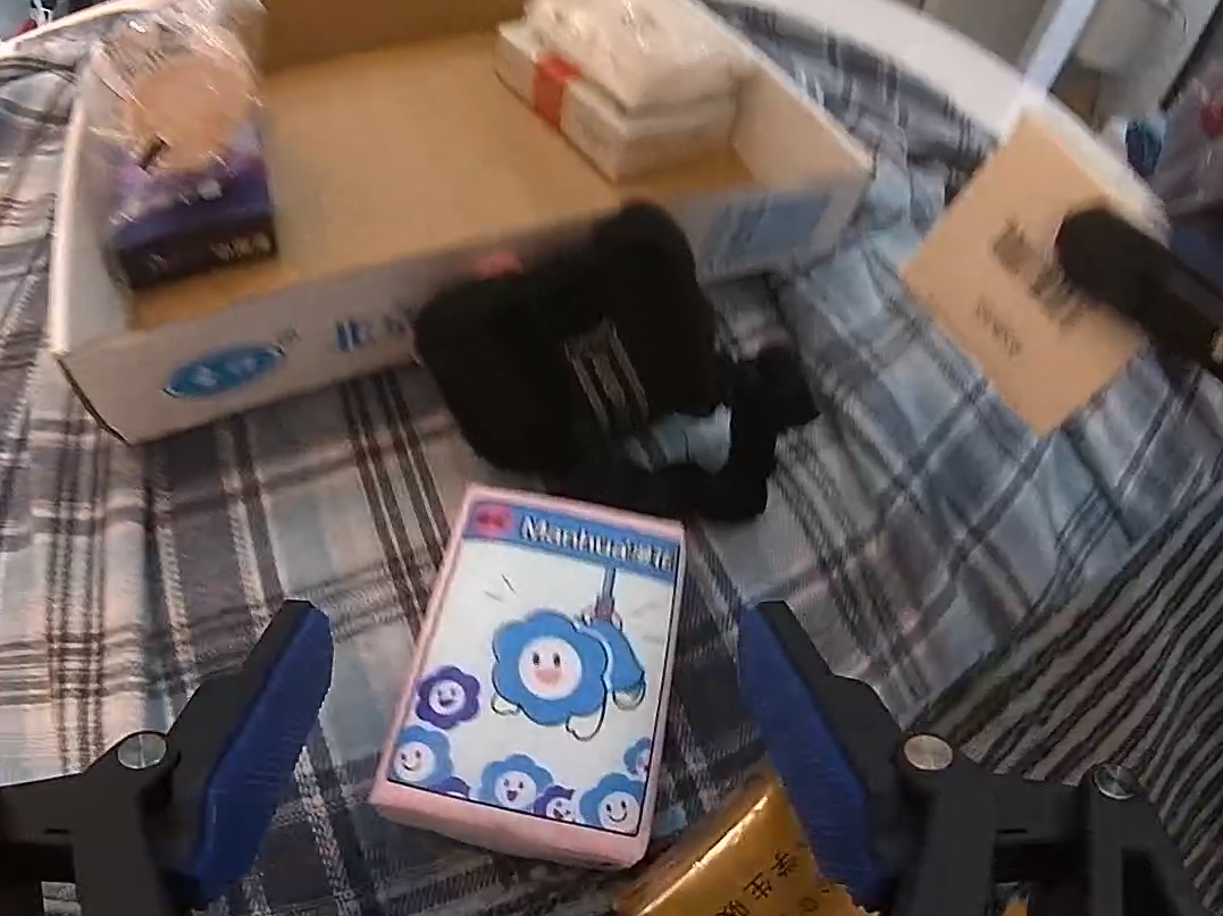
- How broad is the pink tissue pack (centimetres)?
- I'd put it at 4.8 cm.
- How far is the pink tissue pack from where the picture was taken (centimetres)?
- About 11.5 cm.
